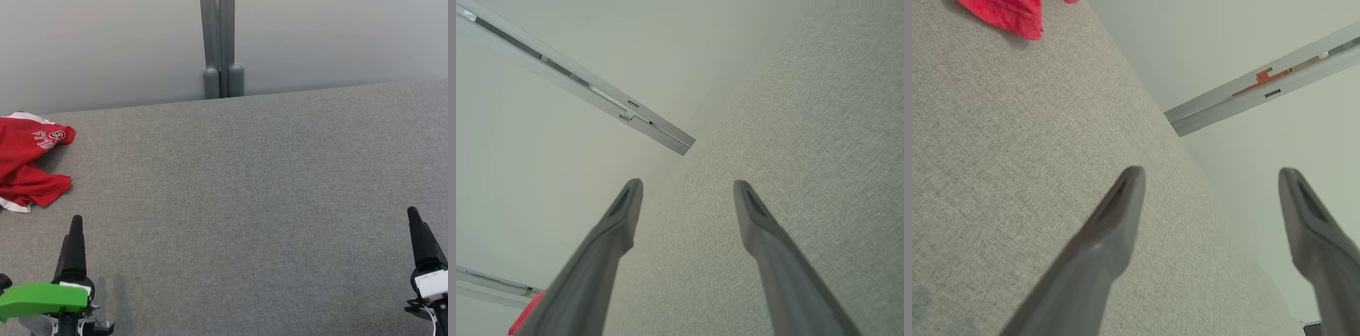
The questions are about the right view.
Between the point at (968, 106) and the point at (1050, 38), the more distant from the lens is the point at (1050, 38).
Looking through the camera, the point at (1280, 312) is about five hundred fifty-seven millimetres away.
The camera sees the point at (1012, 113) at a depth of two hundred thirty millimetres.
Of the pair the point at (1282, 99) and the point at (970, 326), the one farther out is the point at (1282, 99).
